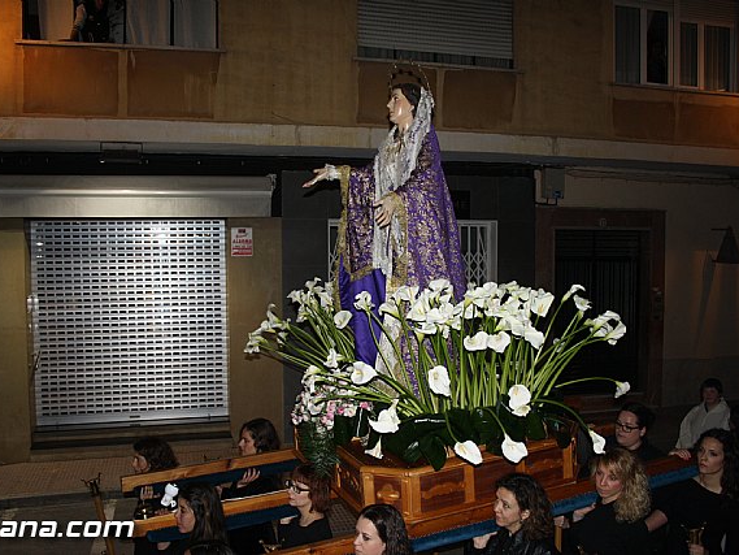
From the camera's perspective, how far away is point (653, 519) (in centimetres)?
446

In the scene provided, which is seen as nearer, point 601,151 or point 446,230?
point 446,230

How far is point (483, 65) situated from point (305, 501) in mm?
8012

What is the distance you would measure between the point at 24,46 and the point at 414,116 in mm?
6524

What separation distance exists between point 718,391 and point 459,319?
490cm

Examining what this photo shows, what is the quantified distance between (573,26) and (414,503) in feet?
30.0

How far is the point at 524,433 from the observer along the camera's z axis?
364cm

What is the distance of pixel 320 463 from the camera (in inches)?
157

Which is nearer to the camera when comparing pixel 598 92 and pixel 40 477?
pixel 40 477

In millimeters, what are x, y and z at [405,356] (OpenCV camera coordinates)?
(199, 435, 4203)

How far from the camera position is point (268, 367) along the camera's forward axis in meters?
10.2

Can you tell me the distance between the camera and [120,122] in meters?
9.00

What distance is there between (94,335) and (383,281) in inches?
265

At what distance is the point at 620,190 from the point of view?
11.9 metres

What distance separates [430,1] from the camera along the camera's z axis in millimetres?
10368

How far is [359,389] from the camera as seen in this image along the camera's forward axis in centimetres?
364

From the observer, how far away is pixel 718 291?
12.6 m

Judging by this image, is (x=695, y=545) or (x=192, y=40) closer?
(x=695, y=545)

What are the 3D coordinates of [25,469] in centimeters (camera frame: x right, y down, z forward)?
(-416, 232, 917)

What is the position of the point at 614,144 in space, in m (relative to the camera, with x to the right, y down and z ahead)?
(3.50, -1.89, 10.99)

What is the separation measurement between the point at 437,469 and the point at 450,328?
67 centimetres

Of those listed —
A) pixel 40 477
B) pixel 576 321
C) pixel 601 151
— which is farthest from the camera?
pixel 601 151

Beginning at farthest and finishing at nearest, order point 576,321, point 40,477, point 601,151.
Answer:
point 601,151
point 40,477
point 576,321
